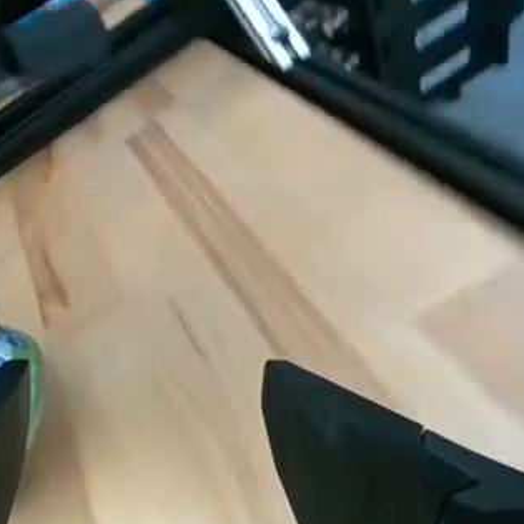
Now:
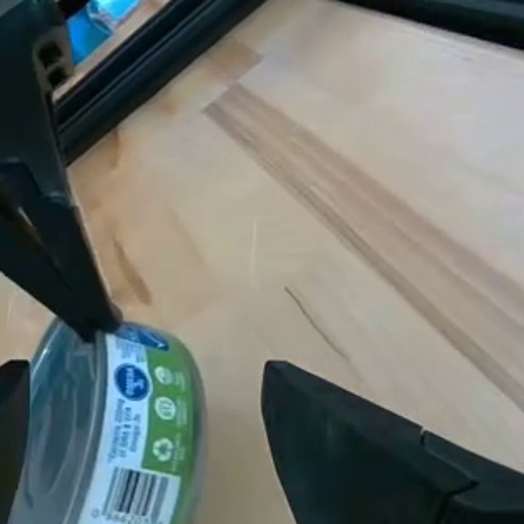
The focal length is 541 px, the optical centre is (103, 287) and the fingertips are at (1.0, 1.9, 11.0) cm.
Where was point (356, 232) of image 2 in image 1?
[224, 260]
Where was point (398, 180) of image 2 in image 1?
[258, 223]
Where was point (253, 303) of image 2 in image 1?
[145, 311]
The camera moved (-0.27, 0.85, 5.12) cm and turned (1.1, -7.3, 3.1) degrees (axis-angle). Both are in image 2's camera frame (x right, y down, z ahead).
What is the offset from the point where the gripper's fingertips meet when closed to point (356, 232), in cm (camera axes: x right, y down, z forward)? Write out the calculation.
Same point in image 1: (224, 260)
Lens distortion: small
With the camera's turn undone = (224, 260) rotated by (-1.1, 7.3, -3.1) degrees = (297, 261)
Shift in x = 297 - 356 = -59 px
Pixels from centre = 297 - 103 = 194 px
Depth = (focal length · move right - pixels from centre · move ahead) / shift = (541 · (-0.27) - 194 · 5.12) / (-59) = (-146.07 - 993.28) / (-59) = -1139.35 / (-59) = 19.3 cm
Right of the camera = (x - centre x) · depth / focal length = (356 - 103) · 19.3 / 541 = 9.0 cm
Down from the camera = (y - centre y) · depth / focal length = (232 - 287) · 19.3 / 541 = -2.0 cm
Offset = (right, down, depth) - fingertips = (9.0, -2.0, 19.3) - (1.0, 1.9, 11.0) = (8.0, -3.9, 8.3) cm
Is that point where the fingertips would close? no
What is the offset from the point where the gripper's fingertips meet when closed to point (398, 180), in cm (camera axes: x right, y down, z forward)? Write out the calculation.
Same point in image 1: (258, 223)
Lens distortion: small
With the camera's turn undone = (258, 223) rotated by (-1.1, 7.3, -3.1) degrees = (332, 220)
Shift in x = 332 - 398 = -66 px
Pixels from centre = 332 - 103 = 229 px
Depth = (focal length · move right - pixels from centre · move ahead) / shift = (541 · (-0.27) - 229 · 5.12) / (-66) = (-146.07 - 1172.48) / (-66) = -1318.55 / (-66) = 20.0 cm
Right of the camera = (x - centre x) · depth / focal length = (398 - 103) · 20.0 / 541 = 10.9 cm
Down from the camera = (y - centre y) · depth / focal length = (180 - 287) · 20.0 / 541 = -4.0 cm
Offset = (right, down, depth) - fingertips = (10.9, -4.0, 20.0) - (1.0, 1.9, 11.0) = (9.9, -5.9, 9.0) cm
Is that point where the fingertips would close? no
